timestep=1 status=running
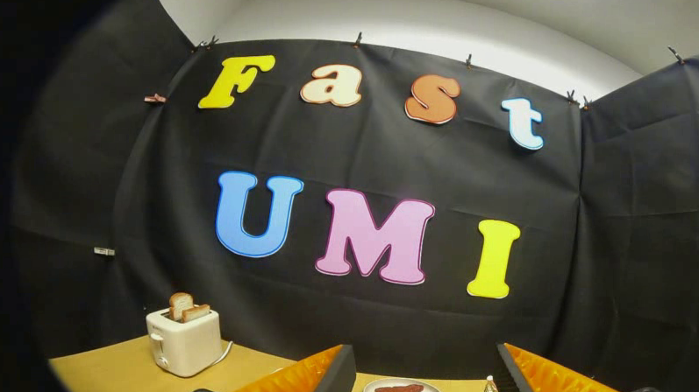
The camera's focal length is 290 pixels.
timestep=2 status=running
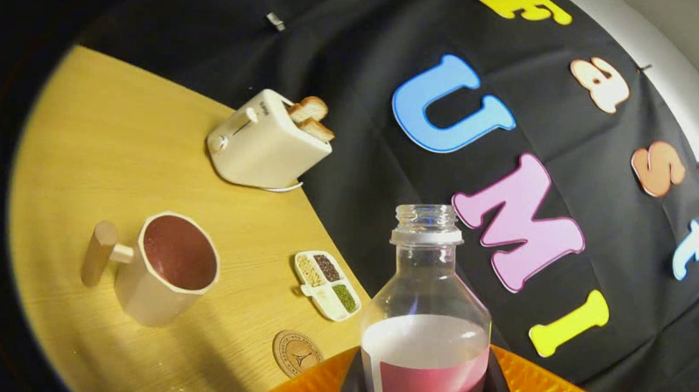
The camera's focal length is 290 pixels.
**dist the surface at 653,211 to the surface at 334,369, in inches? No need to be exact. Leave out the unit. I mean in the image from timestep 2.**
43

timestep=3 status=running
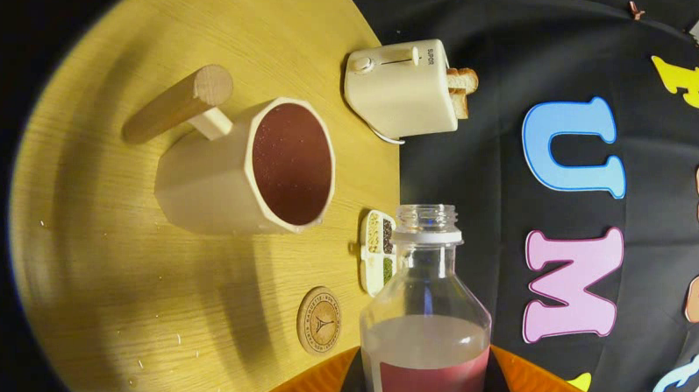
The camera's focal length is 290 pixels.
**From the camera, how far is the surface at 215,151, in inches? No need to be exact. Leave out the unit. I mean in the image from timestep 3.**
5

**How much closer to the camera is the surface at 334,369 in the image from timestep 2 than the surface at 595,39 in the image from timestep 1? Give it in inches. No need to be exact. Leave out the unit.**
46

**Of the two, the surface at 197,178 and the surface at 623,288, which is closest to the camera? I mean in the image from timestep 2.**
surface at 197,178

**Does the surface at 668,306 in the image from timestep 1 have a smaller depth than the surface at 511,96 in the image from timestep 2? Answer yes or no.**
yes

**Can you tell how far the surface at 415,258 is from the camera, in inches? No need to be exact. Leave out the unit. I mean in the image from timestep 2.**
4

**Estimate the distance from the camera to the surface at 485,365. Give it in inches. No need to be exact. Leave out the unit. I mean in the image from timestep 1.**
28

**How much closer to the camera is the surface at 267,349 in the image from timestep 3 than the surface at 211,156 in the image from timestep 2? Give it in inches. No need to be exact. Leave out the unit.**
12

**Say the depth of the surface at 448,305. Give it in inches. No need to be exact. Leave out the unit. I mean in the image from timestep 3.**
4

